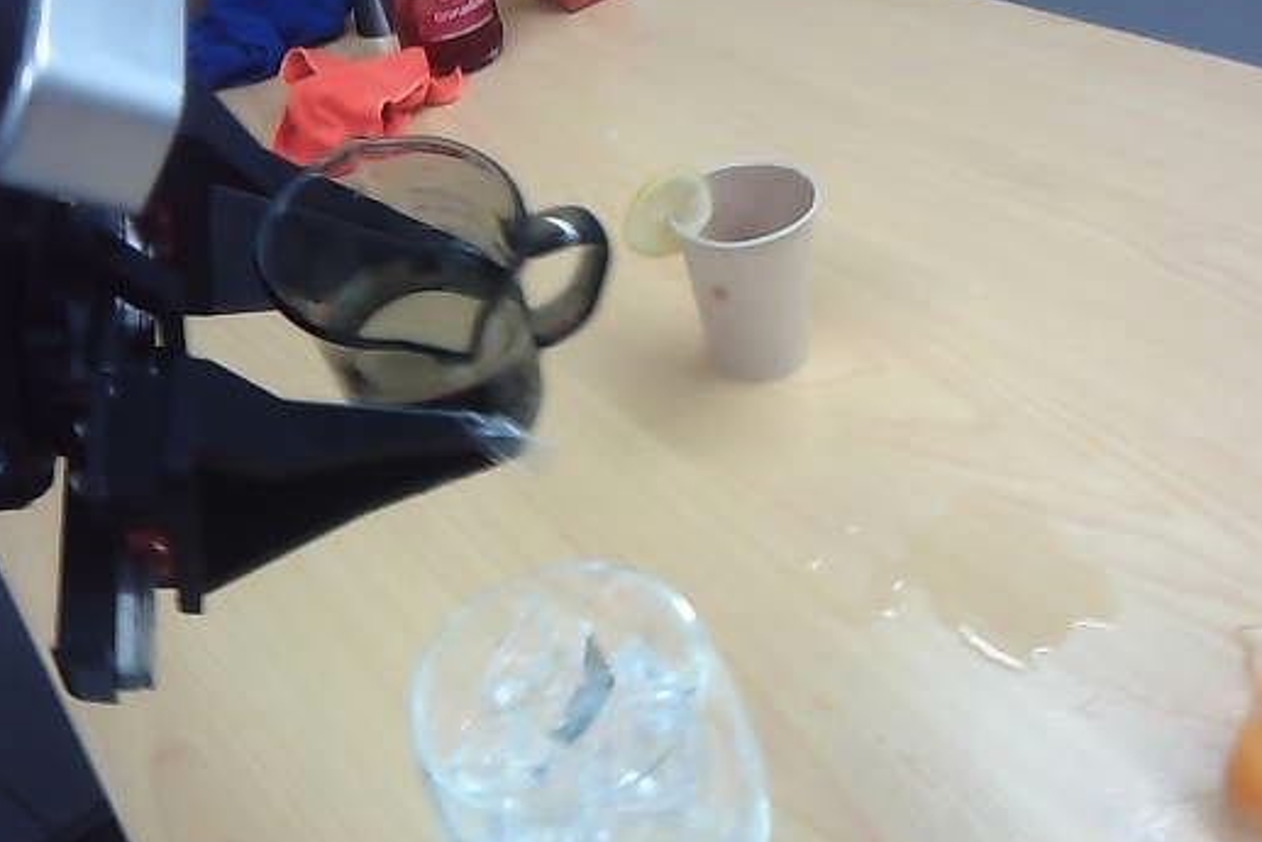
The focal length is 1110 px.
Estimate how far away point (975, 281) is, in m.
0.618
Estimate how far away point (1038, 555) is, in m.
0.481
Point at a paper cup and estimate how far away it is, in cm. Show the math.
Position in the image: (750, 259)
Edges: (735, 376), (754, 164)
Apparent size = √((754 - 735)² + (376 - 164)²) = 213 px
Actual size ≈ 10.6 cm
Distance from the camera = focal length · actual size / apparent size = 1110 · 10.6 / 213 = 55.2 cm
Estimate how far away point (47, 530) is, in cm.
62.0
